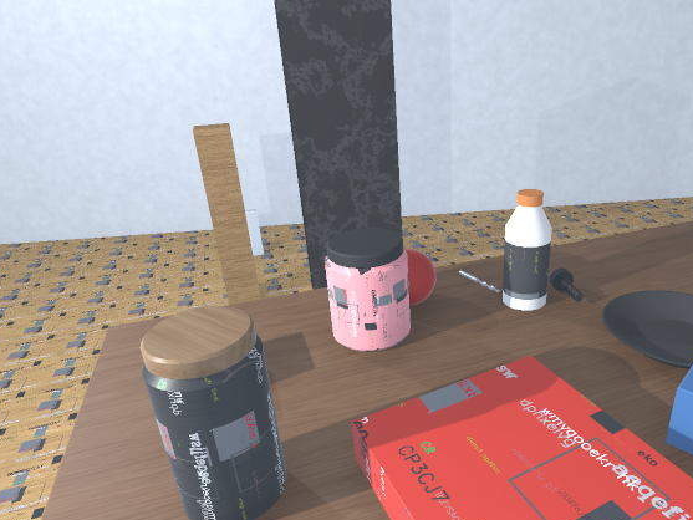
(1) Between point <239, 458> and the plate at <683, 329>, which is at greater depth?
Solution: plate at <683, 329>
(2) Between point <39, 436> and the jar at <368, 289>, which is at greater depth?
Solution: point <39, 436>
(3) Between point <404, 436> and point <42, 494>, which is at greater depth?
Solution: point <42, 494>
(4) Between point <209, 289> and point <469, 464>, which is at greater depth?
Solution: point <209, 289>
